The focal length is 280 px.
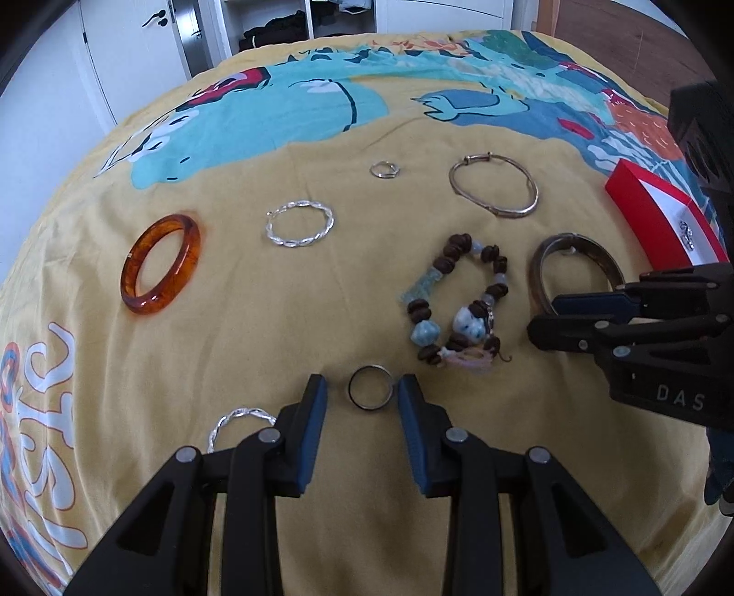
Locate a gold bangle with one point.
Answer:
[505,211]

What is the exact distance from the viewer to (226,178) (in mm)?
181

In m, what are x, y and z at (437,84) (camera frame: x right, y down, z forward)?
(0.099, -0.299, 0.278)

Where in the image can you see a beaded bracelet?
[420,314]

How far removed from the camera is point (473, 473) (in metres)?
0.061

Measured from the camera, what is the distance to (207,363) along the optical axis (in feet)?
0.393

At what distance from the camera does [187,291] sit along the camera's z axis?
0.140m

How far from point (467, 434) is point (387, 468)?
0.038 m

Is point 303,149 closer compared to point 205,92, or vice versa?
point 303,149

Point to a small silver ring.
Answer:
[385,170]

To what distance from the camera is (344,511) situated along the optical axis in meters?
0.088

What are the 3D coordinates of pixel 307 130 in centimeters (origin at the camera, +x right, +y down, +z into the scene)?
(-5.0, -15.9, 21.2)

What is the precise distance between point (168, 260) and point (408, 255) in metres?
0.152

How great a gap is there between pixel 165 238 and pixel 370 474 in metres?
0.196

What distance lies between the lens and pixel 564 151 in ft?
0.635

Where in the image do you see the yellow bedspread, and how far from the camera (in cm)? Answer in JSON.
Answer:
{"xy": [256, 330], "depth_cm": 12.7}

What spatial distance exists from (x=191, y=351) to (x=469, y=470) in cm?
13.3

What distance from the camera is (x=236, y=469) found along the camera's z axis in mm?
60

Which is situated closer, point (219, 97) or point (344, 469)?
point (344, 469)

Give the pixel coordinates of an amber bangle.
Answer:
(132,271)

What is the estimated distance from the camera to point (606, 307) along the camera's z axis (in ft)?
0.365

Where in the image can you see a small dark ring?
(369, 405)

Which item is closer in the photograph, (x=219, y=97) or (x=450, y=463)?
(x=450, y=463)
